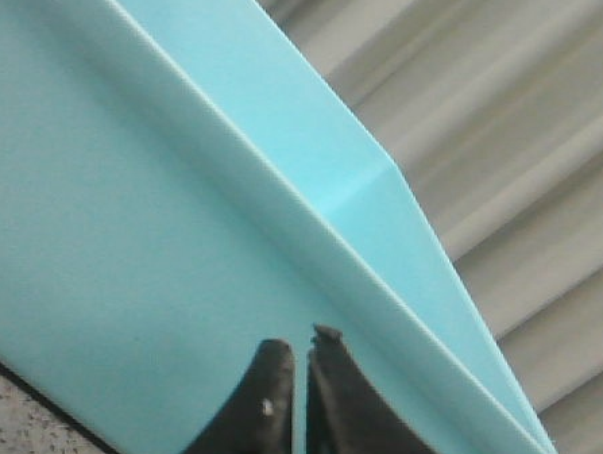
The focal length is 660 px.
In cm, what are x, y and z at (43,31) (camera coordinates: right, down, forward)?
(-5.8, -4.4, 15.0)

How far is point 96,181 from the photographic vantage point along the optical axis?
166 millimetres

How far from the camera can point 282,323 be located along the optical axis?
0.18m

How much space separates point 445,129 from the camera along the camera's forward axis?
0.67 metres

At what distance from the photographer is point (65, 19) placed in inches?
5.86

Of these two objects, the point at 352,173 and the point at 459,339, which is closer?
the point at 459,339

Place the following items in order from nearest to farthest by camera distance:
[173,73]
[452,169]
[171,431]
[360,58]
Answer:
1. [173,73]
2. [171,431]
3. [360,58]
4. [452,169]

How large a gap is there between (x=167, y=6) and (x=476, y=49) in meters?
0.33

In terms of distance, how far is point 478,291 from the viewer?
2.475ft

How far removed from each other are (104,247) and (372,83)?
20.06 inches

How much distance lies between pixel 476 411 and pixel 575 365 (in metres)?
0.66

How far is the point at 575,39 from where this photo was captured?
642 millimetres

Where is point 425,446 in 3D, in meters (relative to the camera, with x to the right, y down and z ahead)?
(0.014, 0.025, 0.077)

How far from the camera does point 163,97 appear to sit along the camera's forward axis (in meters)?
0.16

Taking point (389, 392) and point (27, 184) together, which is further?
point (389, 392)

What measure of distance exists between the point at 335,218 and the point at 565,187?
1.121 feet

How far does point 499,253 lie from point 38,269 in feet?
2.06

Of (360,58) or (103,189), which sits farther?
(360,58)

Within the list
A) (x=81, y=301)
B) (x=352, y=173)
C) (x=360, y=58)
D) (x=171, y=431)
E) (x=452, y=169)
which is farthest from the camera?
(x=452, y=169)

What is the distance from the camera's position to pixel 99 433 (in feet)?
0.67

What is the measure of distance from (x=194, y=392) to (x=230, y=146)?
0.08 metres

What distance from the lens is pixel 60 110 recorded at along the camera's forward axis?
0.520ft

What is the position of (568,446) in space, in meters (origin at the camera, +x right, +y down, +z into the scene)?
(0.335, 0.275, 0.842)
